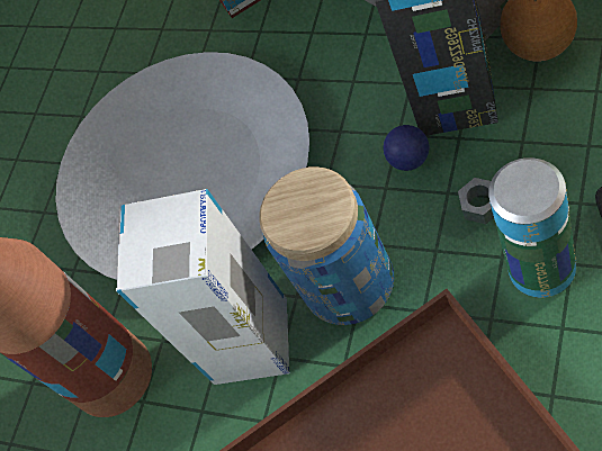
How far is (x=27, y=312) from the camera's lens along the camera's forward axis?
725mm

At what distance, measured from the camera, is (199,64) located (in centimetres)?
101.3

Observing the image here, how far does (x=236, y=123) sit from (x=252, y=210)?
0.104m

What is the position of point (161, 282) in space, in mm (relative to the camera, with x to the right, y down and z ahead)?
(-94, 39, 701)

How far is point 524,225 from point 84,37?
22.93 inches

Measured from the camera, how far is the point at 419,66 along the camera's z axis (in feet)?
2.747

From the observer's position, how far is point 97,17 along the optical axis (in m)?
1.114

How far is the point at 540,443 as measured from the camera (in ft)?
2.517

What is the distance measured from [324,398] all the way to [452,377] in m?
0.104

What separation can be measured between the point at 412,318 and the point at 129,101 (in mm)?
380

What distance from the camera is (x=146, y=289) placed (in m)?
0.707

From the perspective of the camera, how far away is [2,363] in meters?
0.939

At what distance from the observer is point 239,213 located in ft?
3.074

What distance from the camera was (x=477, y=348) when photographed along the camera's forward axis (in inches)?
32.11

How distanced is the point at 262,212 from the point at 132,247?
0.349 feet

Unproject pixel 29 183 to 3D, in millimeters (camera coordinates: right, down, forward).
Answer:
(-269, -41, 1030)

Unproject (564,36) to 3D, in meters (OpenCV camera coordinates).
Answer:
(0.226, -0.162, 0.887)
